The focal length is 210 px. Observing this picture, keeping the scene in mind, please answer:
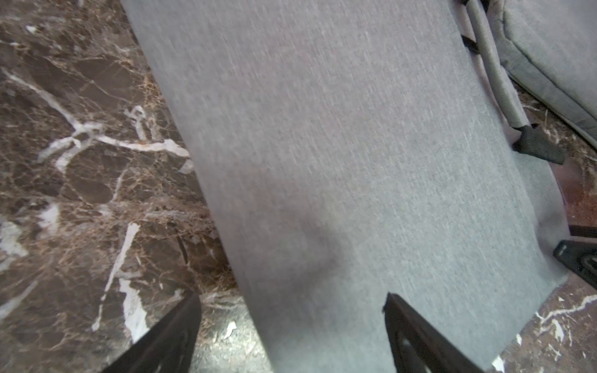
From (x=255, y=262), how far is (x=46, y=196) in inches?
4.80

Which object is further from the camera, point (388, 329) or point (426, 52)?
point (426, 52)

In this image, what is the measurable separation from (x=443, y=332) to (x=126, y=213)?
0.839 ft

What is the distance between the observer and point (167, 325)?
0.07m

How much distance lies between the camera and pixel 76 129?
0.399ft

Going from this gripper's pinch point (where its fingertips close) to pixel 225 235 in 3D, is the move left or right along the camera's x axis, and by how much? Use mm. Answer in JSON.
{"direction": "left", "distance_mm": 45}

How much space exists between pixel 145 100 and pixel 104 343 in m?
0.14

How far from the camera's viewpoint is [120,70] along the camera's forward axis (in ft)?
0.43

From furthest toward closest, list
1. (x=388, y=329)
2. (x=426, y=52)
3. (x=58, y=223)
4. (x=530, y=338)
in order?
(x=530, y=338) > (x=426, y=52) > (x=58, y=223) > (x=388, y=329)

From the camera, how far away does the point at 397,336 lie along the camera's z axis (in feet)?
0.29

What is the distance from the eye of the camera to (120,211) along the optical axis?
12.4cm

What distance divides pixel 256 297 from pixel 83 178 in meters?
0.12

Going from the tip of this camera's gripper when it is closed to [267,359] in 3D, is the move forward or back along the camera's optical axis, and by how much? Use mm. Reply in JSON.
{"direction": "forward", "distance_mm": 44}

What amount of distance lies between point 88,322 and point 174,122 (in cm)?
11.7

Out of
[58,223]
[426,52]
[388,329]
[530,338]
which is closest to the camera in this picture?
[388,329]

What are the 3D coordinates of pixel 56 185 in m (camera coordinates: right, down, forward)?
(-0.132, 0.000, 0.116)

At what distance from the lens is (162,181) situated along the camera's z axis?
132 millimetres

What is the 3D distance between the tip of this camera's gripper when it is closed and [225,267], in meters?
0.06

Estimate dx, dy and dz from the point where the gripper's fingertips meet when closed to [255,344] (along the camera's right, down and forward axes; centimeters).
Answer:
(-2.4, 4.8, 4.3)

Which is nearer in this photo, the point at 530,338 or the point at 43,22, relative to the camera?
the point at 43,22

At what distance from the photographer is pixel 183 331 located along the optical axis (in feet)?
0.25

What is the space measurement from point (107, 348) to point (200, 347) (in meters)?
0.05

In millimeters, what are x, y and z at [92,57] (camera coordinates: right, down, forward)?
(-122, -73, 128)

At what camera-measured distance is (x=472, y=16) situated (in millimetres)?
219

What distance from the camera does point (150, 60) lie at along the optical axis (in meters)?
0.14

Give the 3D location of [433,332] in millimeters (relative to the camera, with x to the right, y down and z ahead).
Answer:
(49, 47, 72)

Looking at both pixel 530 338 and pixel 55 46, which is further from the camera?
pixel 530 338
